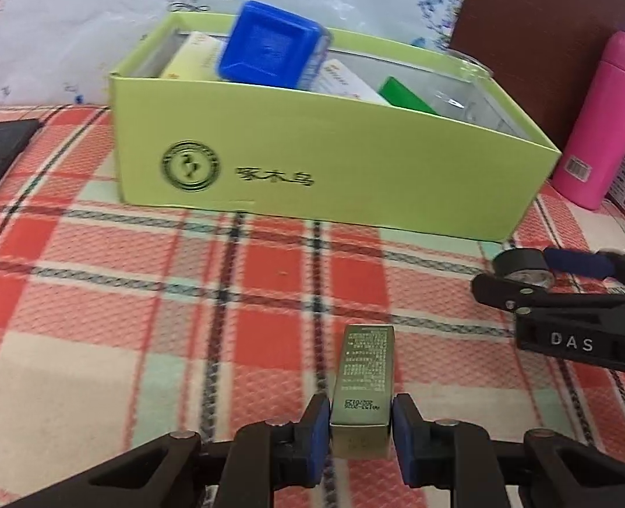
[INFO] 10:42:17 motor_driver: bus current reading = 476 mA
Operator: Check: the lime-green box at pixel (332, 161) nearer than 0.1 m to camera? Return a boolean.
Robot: False
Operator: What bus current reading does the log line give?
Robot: The log line gives a bus current reading of 476 mA.
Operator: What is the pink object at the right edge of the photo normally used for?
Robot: It looks like a bottle, which is normally used for holding and carrying a drink.
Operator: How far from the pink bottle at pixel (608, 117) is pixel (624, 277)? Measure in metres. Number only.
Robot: 0.215
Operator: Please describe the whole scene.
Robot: A table is covered with a red, white and pale green plaid cloth, and a large lime-green open box holding several items, including a blue container, sits toward the back. In front, a black gripper with blue-tipped jaws has a small olive-green box between them. A pink bottle and some dark objects are on the right.
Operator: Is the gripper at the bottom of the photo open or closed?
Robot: Its jaws are closed around a small box.
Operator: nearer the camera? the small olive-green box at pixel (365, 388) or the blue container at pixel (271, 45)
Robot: small olive-green box
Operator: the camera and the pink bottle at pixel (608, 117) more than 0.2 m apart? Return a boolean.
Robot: True
